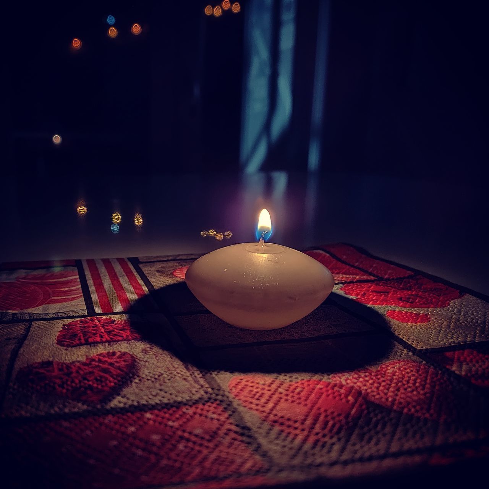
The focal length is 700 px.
> How far does the camera sit from the spot at [102, 304] (cm)?
26.3 cm.
> What's the distance to the candle flame seen at [264, 225] from the camera position (cm)?
25.2 cm.
> What's the distance from my viewpoint to the lit candle seen at [260, 282] (cm)?
22.7 cm.
> Find the distance between the spot at [486, 339] and the camera. (in cm)
23.9 cm.
> Please report the distance between the lens and the spot at [61, 340]. (in cm)
23.1 cm.
> Guess how far the spot at [280, 361] is from the lens. (in cm)
22.2 cm.
